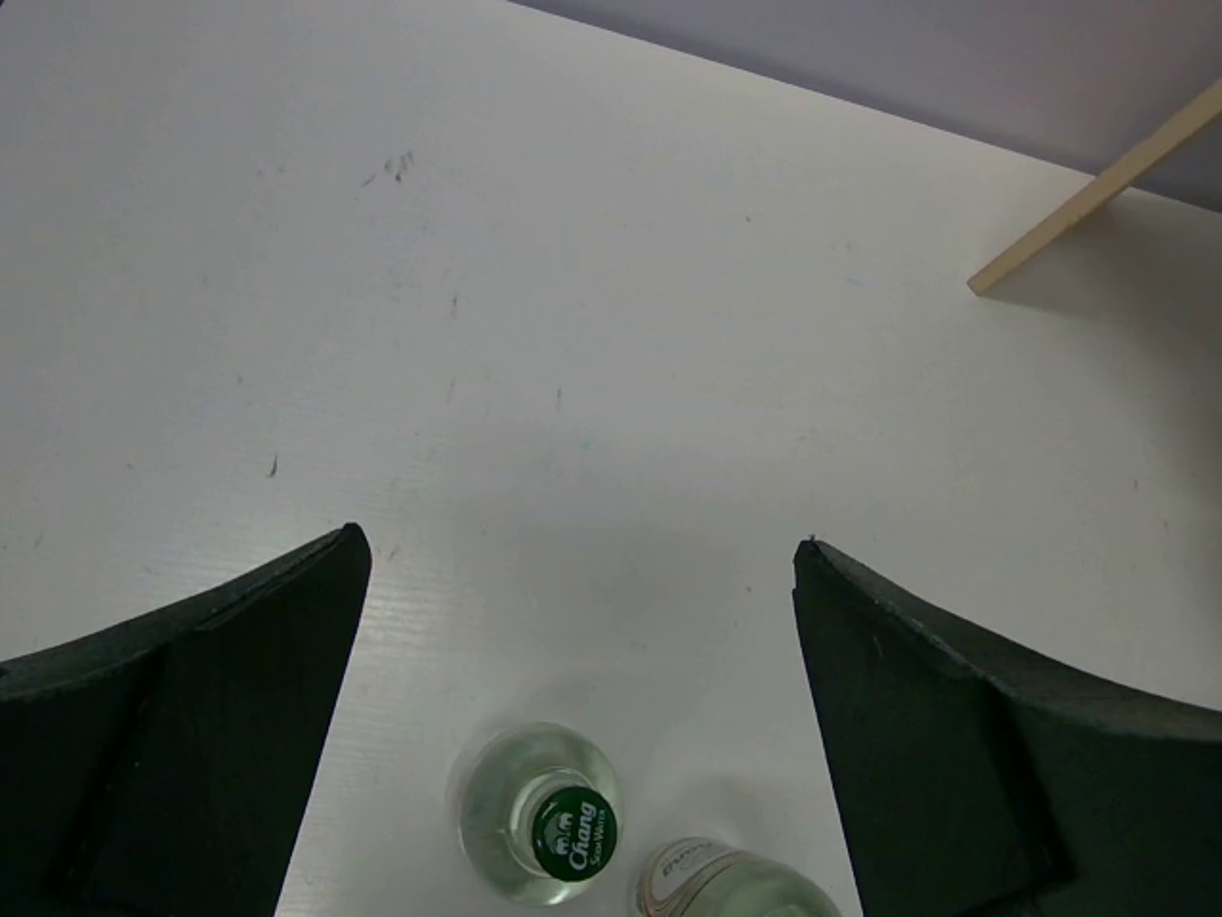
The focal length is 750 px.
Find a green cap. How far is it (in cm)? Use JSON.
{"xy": [575, 831], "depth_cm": 22.5}
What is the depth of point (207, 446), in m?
0.397
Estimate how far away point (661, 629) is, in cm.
42.6
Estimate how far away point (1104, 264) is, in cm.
62.2
